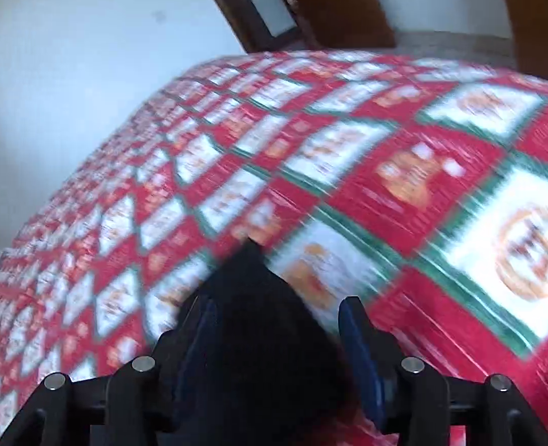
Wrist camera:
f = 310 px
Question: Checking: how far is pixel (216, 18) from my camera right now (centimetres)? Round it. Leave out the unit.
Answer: 209

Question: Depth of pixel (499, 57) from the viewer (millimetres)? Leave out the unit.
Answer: 1238

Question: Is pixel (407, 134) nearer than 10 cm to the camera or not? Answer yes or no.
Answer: No

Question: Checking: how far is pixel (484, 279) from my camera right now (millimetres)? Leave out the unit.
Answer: 112

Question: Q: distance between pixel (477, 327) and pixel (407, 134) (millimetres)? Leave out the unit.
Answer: 157

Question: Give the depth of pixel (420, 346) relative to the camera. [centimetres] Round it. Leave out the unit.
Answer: 11

